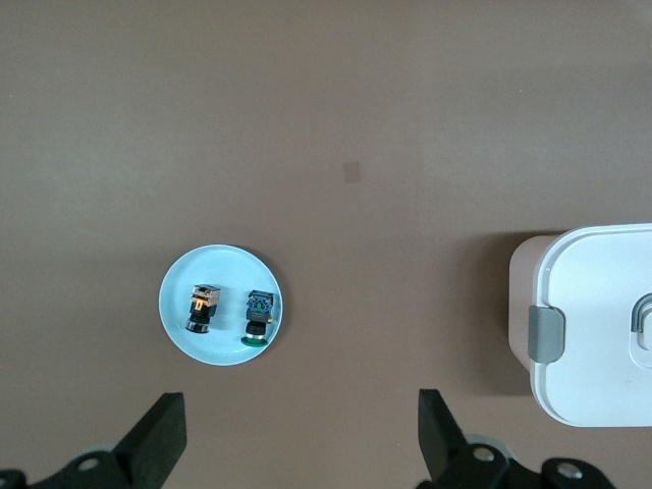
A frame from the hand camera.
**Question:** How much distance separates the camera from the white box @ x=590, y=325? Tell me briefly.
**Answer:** Somewhere near 44.0 cm.

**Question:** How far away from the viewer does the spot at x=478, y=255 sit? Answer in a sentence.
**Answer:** Its depth is about 58.6 cm.

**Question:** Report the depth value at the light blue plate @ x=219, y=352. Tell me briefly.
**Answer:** 61.1 cm.

